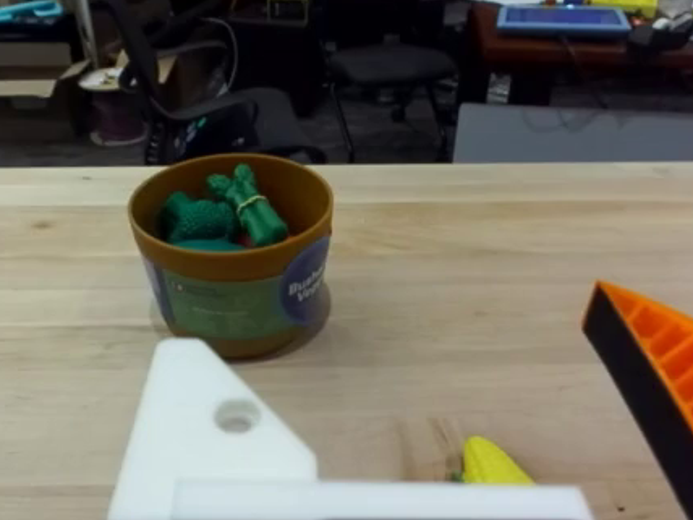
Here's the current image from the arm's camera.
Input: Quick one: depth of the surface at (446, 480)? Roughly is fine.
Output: 35 centimeters
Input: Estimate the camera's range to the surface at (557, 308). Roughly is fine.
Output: 47 centimeters
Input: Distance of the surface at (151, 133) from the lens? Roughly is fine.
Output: 173 centimeters
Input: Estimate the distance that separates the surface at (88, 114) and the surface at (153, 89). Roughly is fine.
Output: 143 centimeters
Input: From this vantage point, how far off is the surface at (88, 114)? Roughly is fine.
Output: 280 centimeters
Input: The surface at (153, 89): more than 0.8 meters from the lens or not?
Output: yes
